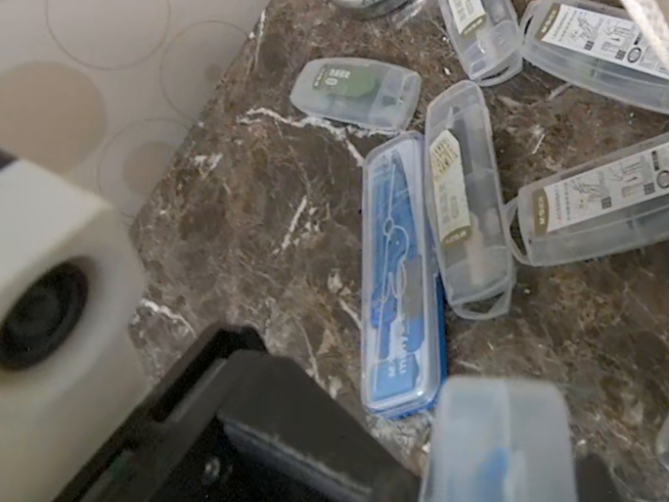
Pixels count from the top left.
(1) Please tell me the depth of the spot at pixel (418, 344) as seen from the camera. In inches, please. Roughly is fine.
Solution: 14
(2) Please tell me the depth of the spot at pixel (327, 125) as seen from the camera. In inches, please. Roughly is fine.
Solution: 20
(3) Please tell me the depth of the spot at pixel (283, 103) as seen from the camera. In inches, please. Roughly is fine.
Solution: 23
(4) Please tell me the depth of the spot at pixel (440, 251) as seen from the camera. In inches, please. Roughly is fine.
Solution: 15
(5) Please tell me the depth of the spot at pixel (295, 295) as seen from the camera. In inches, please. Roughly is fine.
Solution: 19
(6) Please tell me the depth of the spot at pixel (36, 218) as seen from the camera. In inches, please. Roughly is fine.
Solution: 5
